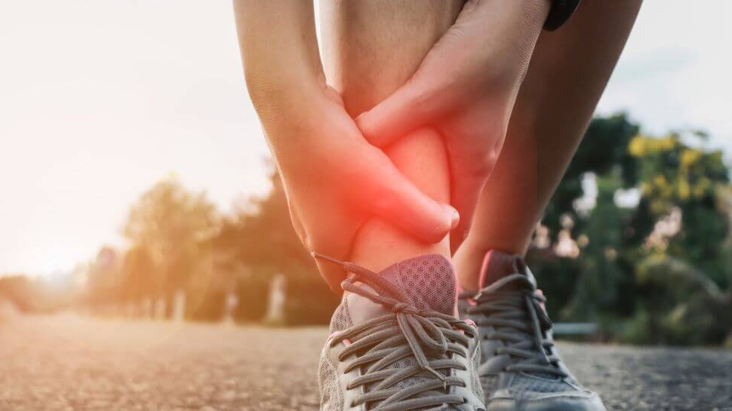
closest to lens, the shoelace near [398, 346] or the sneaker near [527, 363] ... shoelace
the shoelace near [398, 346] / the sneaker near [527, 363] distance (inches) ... 7
